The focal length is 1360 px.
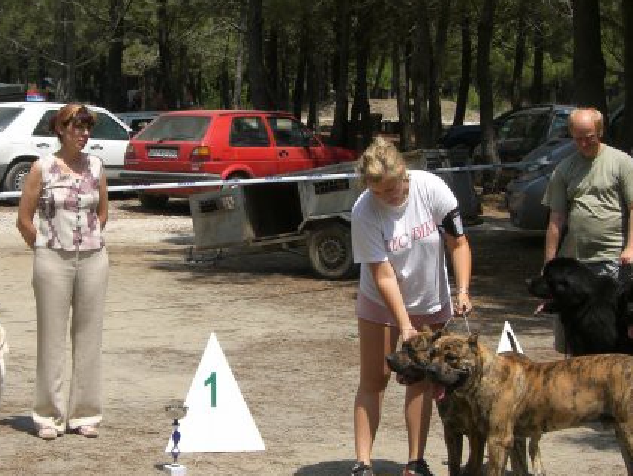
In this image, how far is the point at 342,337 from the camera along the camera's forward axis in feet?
38.0

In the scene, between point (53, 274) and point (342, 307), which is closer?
point (53, 274)

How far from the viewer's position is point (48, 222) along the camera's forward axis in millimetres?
7683

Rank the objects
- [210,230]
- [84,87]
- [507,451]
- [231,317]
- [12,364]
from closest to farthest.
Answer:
[507,451], [12,364], [231,317], [210,230], [84,87]

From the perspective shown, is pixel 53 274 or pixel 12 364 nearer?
pixel 53 274

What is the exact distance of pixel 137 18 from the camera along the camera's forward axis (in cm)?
3428

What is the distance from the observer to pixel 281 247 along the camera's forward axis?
50.0ft

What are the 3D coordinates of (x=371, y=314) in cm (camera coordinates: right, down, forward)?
(27, 38, 673)

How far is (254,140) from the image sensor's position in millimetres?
21403

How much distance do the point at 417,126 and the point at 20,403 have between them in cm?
2072

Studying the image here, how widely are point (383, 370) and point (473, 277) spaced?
8.62 metres

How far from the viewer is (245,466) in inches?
288

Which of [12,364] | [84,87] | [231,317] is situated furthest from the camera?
[84,87]

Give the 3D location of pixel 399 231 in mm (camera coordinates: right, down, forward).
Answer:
(401, -29, 6572)

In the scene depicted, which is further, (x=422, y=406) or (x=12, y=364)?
(x=12, y=364)

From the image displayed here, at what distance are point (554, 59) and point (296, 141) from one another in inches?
1020

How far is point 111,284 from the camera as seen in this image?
14.6m

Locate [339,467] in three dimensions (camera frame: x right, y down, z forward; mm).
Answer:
(125, 1239, 7327)

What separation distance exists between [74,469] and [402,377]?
199 cm

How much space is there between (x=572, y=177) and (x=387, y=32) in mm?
29791

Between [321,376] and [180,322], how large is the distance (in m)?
2.68

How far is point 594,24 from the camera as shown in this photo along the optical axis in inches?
645

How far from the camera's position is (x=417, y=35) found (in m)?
28.0
